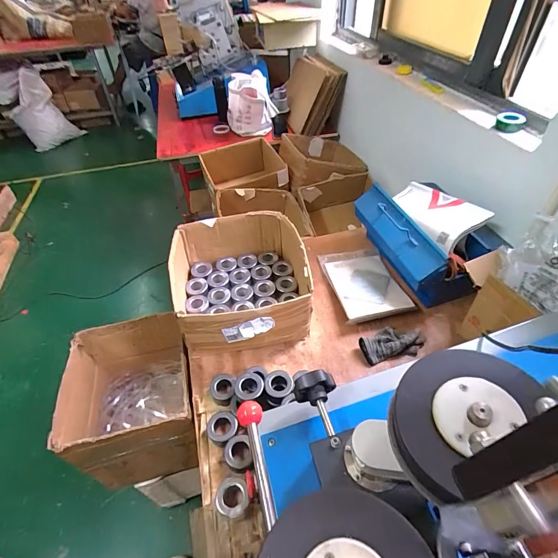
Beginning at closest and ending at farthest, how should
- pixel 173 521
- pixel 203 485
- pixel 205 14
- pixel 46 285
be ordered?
1. pixel 203 485
2. pixel 173 521
3. pixel 205 14
4. pixel 46 285

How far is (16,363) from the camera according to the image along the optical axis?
1.540 metres

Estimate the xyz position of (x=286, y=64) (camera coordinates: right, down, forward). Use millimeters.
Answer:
(41, -1113, 1731)

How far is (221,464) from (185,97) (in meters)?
1.778

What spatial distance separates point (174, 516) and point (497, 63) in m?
1.686

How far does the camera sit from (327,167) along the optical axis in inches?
55.10

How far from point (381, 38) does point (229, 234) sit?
3.613ft

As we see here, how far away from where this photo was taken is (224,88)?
64.87 inches

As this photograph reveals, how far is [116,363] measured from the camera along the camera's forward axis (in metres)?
1.002

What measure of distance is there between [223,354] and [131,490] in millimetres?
776

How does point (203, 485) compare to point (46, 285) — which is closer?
point (203, 485)

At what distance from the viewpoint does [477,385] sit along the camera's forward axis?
0.299 meters

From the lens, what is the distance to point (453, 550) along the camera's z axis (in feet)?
0.770

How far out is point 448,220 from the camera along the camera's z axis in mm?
842

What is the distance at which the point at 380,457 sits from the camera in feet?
1.194

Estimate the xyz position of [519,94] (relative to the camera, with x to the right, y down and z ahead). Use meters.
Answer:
(1.208, -0.927, 1.673)

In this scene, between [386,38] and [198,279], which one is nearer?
[198,279]

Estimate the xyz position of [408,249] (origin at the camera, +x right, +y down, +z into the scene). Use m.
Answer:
(0.329, -0.075, 0.844)

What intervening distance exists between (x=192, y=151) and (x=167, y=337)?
38.29 inches

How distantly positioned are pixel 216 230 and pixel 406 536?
0.821 metres

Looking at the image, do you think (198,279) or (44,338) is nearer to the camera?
(198,279)

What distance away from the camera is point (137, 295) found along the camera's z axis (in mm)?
1873

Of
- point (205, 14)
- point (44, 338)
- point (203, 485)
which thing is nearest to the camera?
point (203, 485)
